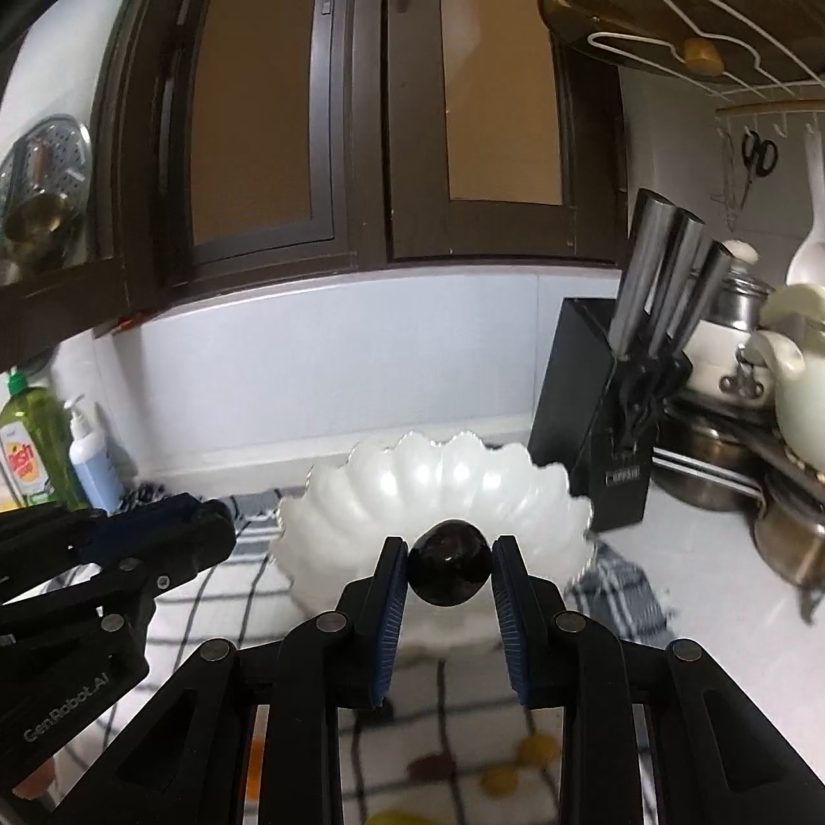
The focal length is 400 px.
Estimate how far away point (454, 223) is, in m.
0.454
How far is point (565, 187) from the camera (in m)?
0.467
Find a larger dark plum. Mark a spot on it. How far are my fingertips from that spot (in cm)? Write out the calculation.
Where the fingertips would meet: at (453, 549), depth ≈ 12.9 cm
Larger dark plum: at (449, 571), depth ≈ 11.1 cm
Forward = object depth - fingertip depth = 11.1 - 12.9 = -1.8 cm
Right of the fingertips ≈ -0.1 cm
Down from the fingertips ≈ 0.1 cm
Distance = √(forward² + right² + down²) = √((-1.8)² + (-0.1)² + 0.1²) = 1.8 cm
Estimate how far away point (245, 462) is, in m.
0.463
